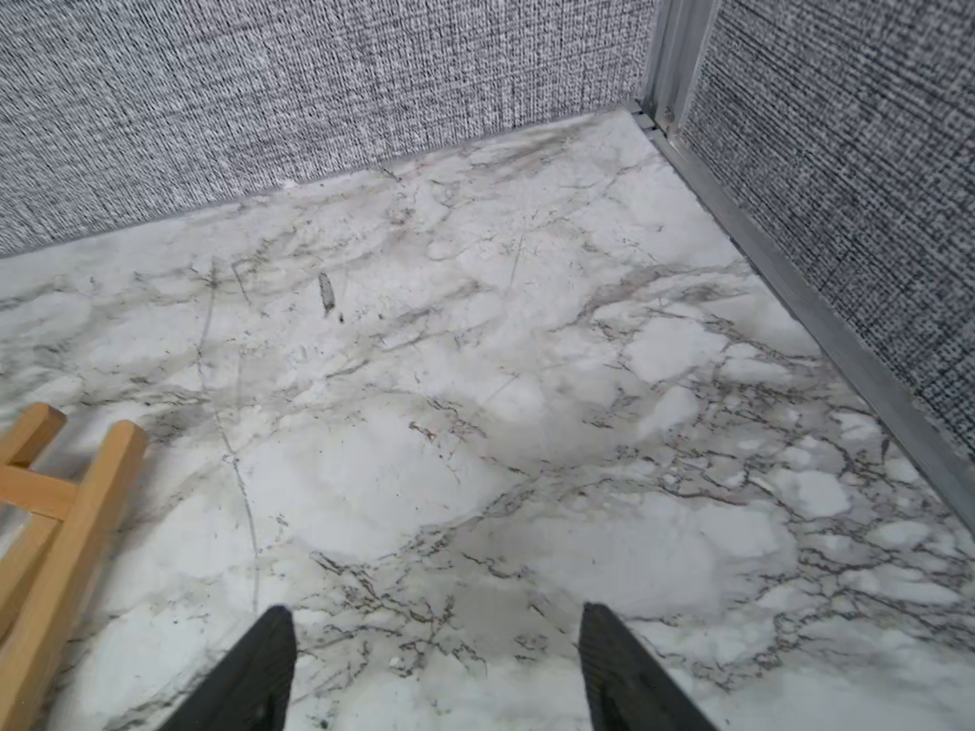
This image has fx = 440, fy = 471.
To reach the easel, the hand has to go left.
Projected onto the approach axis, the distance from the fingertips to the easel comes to 12.0 centimetres.
